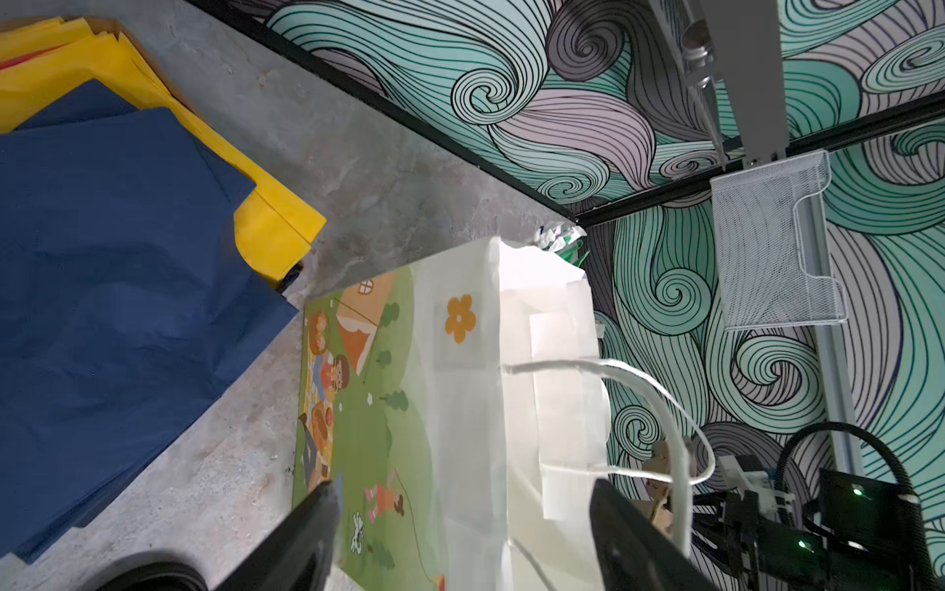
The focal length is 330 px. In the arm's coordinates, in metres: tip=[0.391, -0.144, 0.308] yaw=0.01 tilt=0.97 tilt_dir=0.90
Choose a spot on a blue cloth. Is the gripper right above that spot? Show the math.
Blue cloth: at (139, 314)
Where the gripper would land: (240, 421)
Gap right in the picture ≈ -0.078 m
Gap up in the picture ≈ 0.074 m
Picture right, in the arm's axes = (cos(yaw), sin(yaw)) = (cos(0.01), sin(0.01)) = (1.000, 0.010)
Picture up, in the arm's axes = (-sin(yaw), cos(yaw)) = (-0.010, 1.000)
Move = gap right · picture right + gap up · picture up = -0.078 · (1.000, 0.010) + 0.074 · (-0.010, 1.000) = (-0.079, 0.073) m
Goal = tip + move = (0.391, -0.144) + (-0.079, 0.073) = (0.312, -0.071) m
Length of the move = √((-0.079)² + 0.073²) = 0.108 m
Lined up (within 0.02 m)? 0.108 ≥ 0.02, so no
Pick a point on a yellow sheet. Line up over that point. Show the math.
Yellow sheet: at (277, 222)
Where the gripper would land: (240, 421)
Gap right in the picture ≈ -0.005 m (measured parallel to the ground, though from here the point appears right of the landing spot)
Gap up in the picture ≈ 0.159 m
Picture right, in the arm's axes = (cos(yaw), sin(yaw)) = (cos(0.01), sin(0.01)) = (1.000, 0.010)
Picture up, in the arm's axes = (-sin(yaw), cos(yaw)) = (-0.010, 1.000)
Move = gap right · picture right + gap up · picture up = -0.005 · (1.000, 0.010) + 0.159 · (-0.010, 1.000) = (-0.007, 0.159) m
Goal = tip + move = (0.391, -0.144) + (-0.007, 0.159) = (0.384, 0.015) m
Length of the move = √((-0.007)² + 0.159²) = 0.159 m
Lined up before moving (within 0.02 m)? 0.159 ≥ 0.02, so no
